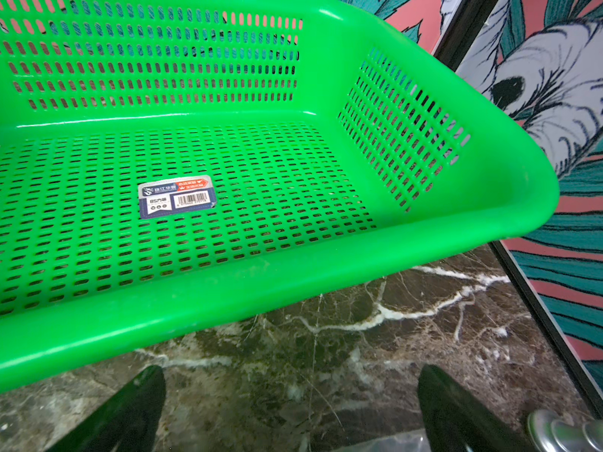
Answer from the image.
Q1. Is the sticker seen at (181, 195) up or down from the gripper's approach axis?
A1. up

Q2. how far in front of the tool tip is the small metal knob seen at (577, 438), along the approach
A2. approx. 2.5 centimeters

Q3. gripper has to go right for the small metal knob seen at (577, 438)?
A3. yes

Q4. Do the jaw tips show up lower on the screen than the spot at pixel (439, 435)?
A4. no

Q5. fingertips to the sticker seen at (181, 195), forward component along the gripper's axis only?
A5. approx. 13.4 centimeters

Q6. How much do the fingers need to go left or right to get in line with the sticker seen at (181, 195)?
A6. 9.0 centimeters to the left

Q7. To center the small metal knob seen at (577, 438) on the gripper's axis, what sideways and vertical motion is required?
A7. 17.6 centimeters to the right, then 8.6 centimeters down

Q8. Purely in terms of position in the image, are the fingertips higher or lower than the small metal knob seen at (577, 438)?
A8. higher

